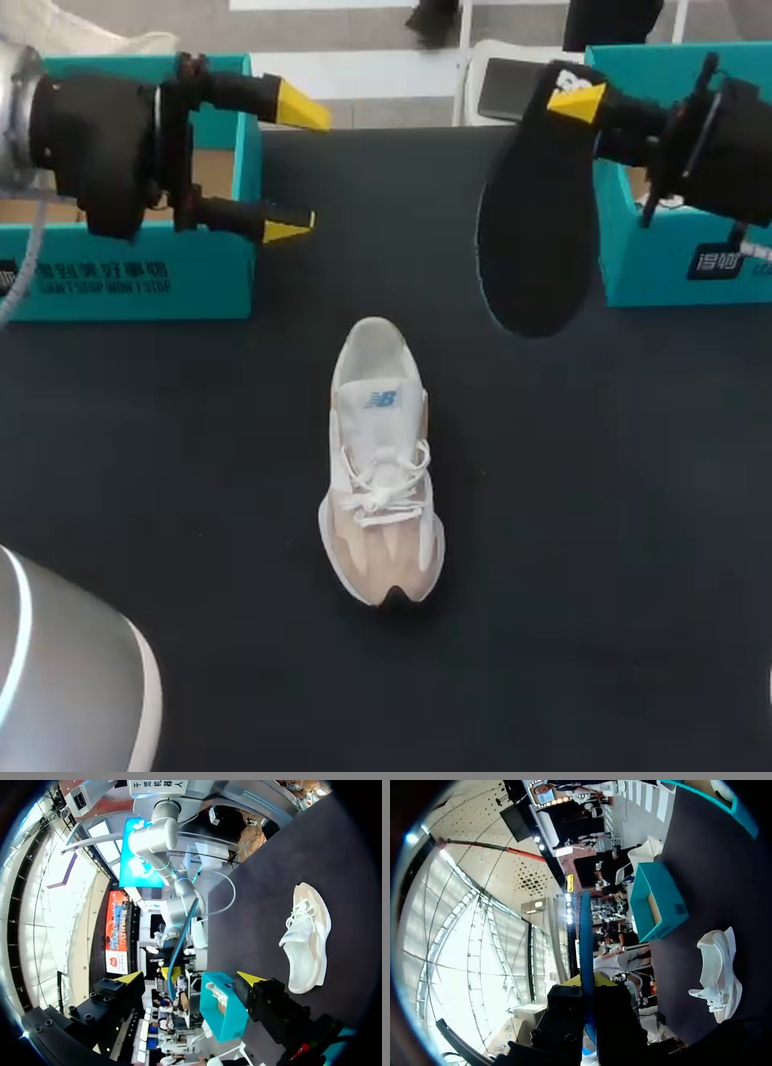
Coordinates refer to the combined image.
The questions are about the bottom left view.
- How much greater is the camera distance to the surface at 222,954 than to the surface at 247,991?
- roughly 0.743 m
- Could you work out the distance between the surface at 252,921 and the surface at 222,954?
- roughly 0.364 m
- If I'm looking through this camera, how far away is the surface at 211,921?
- roughly 1.051 m
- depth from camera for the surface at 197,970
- roughly 2.579 m
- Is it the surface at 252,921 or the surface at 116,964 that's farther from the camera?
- the surface at 116,964
